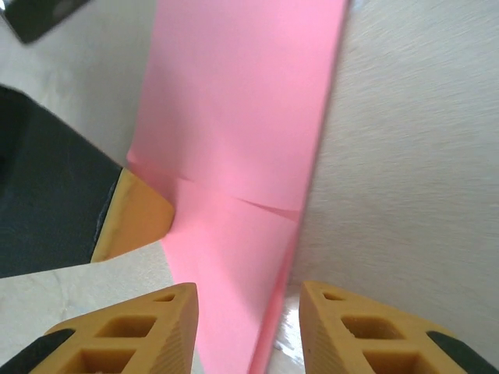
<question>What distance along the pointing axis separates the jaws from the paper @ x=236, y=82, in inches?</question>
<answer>2.7 in</answer>
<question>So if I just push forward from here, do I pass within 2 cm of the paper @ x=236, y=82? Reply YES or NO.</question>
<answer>NO</answer>
